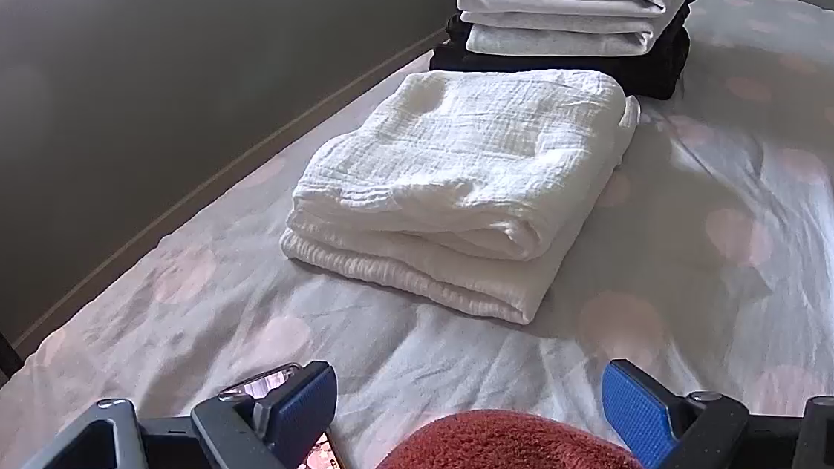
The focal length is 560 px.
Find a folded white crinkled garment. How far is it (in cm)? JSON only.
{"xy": [469, 180], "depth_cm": 41.4}
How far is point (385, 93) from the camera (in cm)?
76.0
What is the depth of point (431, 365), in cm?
39.5
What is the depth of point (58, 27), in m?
0.86
